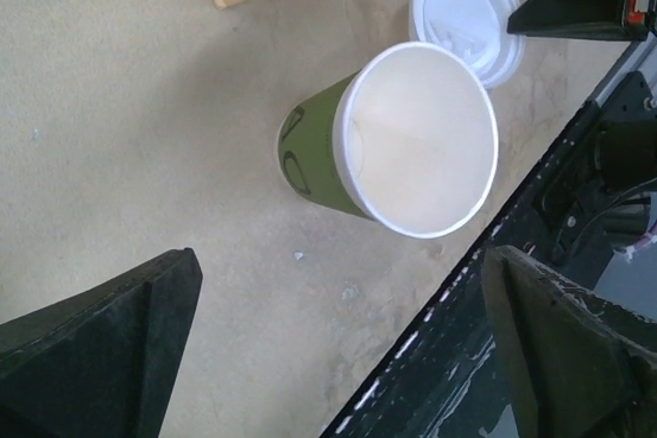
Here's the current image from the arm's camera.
Q: A gripper heading camera-left to come level with the white plastic lid near (463, 1) halts here. Which error is this, stopped short or overshot?
A: overshot
Q: Is the strip of image to the left of the white plastic lid near (463, 1) wider than the strip to its right?
A: yes
